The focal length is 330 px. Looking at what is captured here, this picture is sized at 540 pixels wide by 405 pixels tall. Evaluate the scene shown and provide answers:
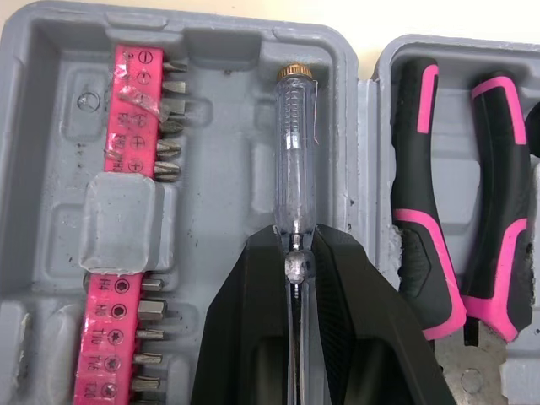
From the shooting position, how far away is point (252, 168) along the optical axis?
11.8cm

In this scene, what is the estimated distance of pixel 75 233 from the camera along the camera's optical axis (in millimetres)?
114

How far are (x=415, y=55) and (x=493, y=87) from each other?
0.105ft

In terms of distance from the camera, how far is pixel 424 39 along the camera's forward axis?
0.119 m

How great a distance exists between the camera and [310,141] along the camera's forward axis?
0.369ft

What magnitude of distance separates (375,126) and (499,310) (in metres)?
0.075

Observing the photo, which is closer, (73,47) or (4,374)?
(4,374)

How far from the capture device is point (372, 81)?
4.63 inches

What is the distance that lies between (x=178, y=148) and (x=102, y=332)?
64mm

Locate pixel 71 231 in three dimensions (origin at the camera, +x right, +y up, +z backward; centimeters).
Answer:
(-7.0, -1.0, -11.4)

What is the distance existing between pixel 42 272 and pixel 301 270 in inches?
3.46

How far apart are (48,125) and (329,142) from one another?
10.0cm

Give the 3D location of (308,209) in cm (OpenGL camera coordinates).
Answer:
(1.2, -0.2, -10.6)

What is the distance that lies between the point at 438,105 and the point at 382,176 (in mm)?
44

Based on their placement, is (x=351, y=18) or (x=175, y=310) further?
(x=351, y=18)

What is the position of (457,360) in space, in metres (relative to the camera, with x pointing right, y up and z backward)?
(0.062, -0.053, -0.110)

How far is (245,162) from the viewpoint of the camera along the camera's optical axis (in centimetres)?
12.0

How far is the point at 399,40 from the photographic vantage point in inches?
4.66

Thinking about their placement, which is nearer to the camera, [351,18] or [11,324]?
[11,324]

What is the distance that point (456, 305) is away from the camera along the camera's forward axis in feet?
0.349

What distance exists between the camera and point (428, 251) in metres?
0.109
